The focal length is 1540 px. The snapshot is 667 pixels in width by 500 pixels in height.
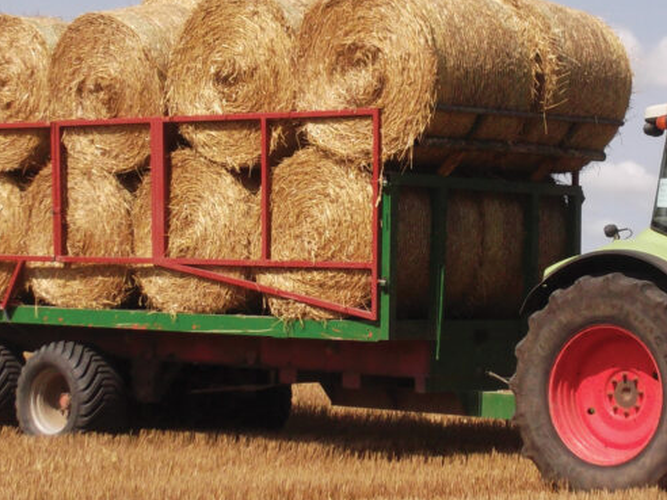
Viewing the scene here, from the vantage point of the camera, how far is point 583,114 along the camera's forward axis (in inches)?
401

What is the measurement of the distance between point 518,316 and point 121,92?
125 inches

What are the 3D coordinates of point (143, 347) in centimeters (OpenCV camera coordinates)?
(-137, 71, 1131)

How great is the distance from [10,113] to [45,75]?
1.52 feet

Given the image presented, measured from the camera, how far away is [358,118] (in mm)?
9386

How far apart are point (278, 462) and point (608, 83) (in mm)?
3357

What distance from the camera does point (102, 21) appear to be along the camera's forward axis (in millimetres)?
10960

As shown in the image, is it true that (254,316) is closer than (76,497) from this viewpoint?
No

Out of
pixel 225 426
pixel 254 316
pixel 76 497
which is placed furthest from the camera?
pixel 225 426

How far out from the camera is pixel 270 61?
9.96 m

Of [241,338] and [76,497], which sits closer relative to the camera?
[76,497]

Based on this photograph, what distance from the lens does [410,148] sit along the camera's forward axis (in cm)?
920

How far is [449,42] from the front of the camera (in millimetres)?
9117

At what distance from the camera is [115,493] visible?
829 centimetres

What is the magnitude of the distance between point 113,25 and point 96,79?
1.31 ft

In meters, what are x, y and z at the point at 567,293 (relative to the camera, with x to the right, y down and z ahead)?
(1.29, 0.24, 8.43)

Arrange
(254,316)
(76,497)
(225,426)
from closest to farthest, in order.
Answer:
1. (76,497)
2. (254,316)
3. (225,426)

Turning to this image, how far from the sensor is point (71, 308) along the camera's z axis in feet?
37.2

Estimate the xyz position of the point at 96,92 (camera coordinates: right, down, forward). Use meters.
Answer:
(-1.66, -1.11, 11.01)

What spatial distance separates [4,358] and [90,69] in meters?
2.50

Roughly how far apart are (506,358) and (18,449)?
3284mm

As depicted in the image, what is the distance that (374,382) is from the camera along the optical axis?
10172mm

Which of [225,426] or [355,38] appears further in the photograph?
[225,426]
